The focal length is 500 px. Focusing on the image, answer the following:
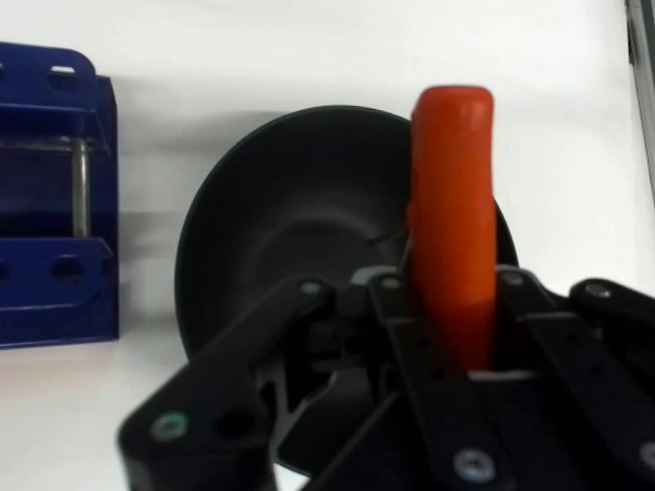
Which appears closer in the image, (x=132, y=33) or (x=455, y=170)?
(x=455, y=170)

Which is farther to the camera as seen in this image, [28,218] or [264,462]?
[28,218]

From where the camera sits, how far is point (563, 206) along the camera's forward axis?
342mm

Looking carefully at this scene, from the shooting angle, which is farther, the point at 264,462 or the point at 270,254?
the point at 270,254

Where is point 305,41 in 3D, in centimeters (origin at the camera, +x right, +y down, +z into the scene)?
(-1.3, -12.7, 31.2)

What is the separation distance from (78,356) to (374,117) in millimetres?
187

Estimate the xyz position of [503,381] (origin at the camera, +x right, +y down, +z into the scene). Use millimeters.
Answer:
(33, 26, 92)

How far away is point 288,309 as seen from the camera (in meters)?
0.116

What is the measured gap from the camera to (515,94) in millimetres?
349

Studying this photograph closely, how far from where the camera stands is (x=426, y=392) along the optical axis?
0.081 meters

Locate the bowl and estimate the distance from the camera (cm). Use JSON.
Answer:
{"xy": [302, 171], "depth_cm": 27.9}

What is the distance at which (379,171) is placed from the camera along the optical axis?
28.4cm

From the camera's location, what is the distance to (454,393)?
80mm

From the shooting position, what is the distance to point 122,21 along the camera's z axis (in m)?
0.285

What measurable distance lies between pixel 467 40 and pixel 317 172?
160mm

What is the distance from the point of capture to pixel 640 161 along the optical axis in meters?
0.367

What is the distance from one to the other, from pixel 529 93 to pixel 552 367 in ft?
1.031

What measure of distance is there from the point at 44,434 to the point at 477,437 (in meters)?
0.231
